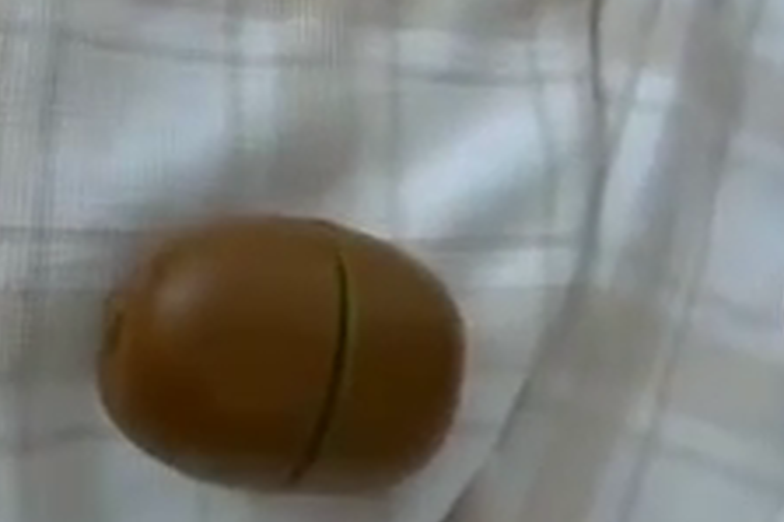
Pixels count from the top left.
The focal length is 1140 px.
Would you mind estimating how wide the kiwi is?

6.4 cm.

